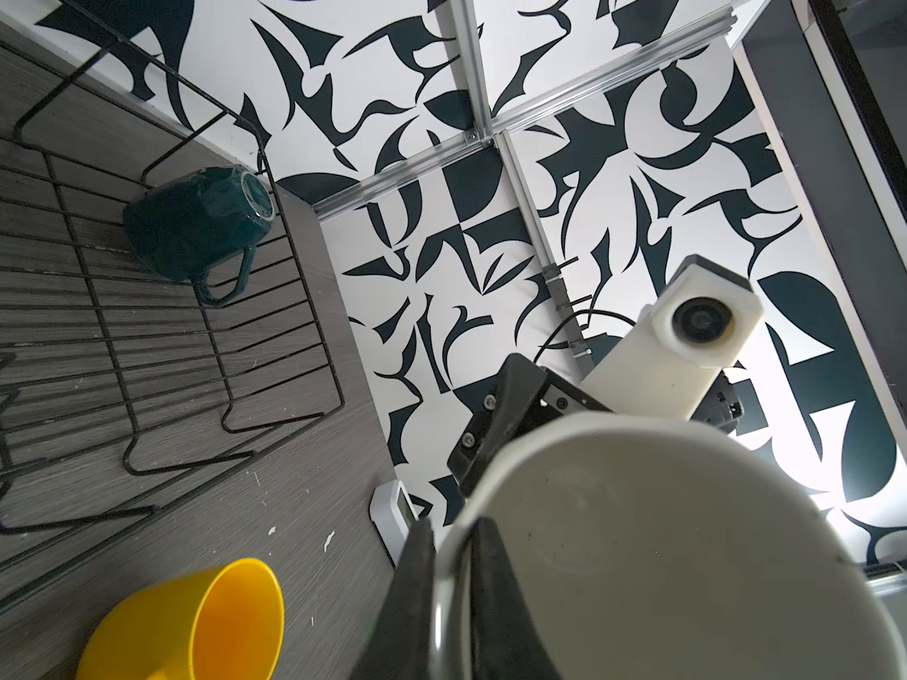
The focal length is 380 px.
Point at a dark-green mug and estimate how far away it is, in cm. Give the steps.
Position in the image: (198, 224)
Edges: (165, 277), (244, 167)
Apparent size = √((244 - 165)² + (277 - 167)²) = 135 px
Real size ≈ 12.9 cm
Depth = focal length · real size / apparent size = 380 · 12.9 / 135 = 36.3 cm
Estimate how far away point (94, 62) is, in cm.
30.0
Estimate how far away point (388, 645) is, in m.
0.06
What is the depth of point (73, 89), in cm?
38.0
